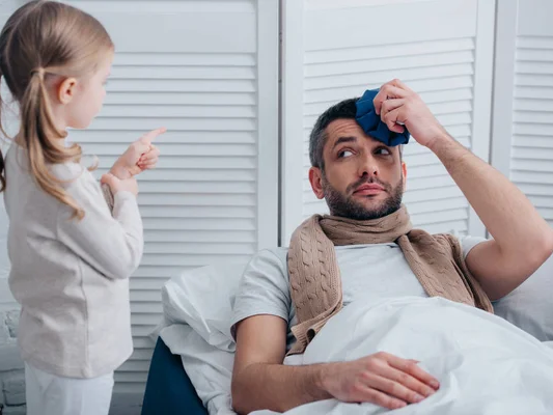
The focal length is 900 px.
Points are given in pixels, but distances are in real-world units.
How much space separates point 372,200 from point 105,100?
0.74 metres

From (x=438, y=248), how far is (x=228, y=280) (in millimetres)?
521

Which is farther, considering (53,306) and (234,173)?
(234,173)

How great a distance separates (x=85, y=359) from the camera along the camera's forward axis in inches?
58.4

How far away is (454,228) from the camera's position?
2.46m

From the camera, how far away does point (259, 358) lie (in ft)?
5.65

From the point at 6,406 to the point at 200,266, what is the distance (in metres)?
0.67

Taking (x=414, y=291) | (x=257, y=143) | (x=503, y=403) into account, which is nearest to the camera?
(x=503, y=403)

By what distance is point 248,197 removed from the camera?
231 cm

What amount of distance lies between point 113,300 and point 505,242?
0.80m

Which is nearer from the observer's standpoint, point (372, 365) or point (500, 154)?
point (372, 365)

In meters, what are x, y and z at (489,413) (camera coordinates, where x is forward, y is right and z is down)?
(1.31, 0.31, 0.30)

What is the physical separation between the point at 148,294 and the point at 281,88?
25.2 inches

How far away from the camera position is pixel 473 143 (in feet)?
8.01

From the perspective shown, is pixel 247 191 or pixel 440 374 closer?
pixel 440 374

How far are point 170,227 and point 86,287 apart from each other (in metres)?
0.85

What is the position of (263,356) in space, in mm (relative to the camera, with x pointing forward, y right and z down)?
(1731, -26, 288)

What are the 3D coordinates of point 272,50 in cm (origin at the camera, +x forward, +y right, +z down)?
(221, -1, -39)

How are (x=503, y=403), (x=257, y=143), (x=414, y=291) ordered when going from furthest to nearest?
1. (x=257, y=143)
2. (x=414, y=291)
3. (x=503, y=403)

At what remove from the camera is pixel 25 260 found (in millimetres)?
1472

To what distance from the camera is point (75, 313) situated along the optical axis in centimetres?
148

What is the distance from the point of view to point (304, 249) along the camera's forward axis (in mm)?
1883

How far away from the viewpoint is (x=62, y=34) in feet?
4.56
